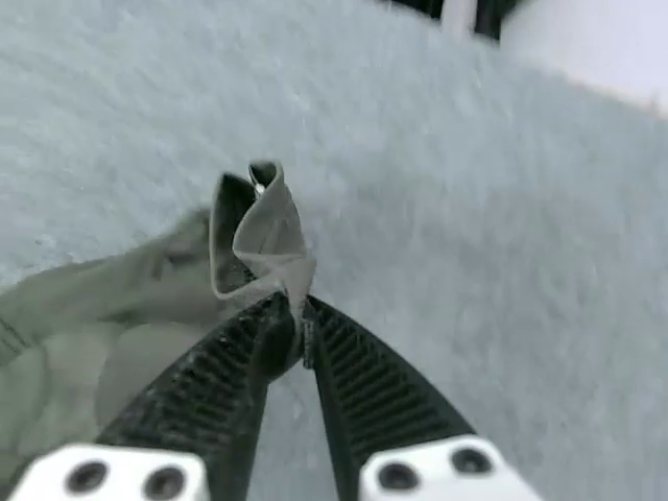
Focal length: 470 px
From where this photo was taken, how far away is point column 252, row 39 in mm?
358 mm.
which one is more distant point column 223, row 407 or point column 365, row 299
Point column 365, row 299.
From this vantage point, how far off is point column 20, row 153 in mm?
316 mm.
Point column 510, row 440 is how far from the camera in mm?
337 mm.
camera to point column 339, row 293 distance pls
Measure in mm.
331 mm.
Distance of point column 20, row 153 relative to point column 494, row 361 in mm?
357 mm.
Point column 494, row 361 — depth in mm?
344 mm.
